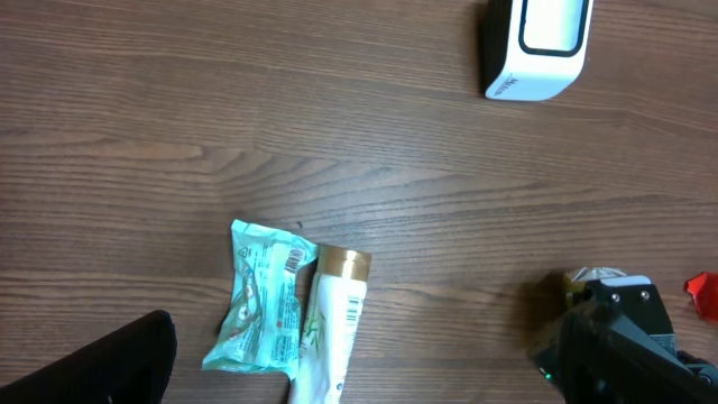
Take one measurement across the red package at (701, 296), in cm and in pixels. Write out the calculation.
True size ≈ 5.2 cm
Edges: (701, 274), (701, 318)
Size in pixels = 318 - 274 = 44 px
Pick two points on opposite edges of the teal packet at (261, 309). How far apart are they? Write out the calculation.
True size ≈ 12.4 cm
Edges: (248, 373), (278, 230)
Size in pixels = √((278 - 248)² + (373 - 230)²) = 146 px
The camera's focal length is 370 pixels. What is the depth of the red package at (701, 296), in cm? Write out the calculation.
Depth = focal length · true size / size in pixels = 370 · 5.2 / 44 = 43.7 cm
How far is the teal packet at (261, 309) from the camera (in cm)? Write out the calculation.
Depth = focal length · true size / size in pixels = 370 · 12.4 / 146 = 31.4 cm
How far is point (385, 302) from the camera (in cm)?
36.3
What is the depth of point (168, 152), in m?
0.337
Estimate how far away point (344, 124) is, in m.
0.374
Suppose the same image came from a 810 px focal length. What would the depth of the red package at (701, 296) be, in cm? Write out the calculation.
Depth = focal length · true size / size in pixels = 810 · 5.2 / 44 = 95.7 cm
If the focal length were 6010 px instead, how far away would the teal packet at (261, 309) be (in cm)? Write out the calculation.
Depth = focal length · true size / size in pixels = 6010 · 12.4 / 146 = 510.4 cm
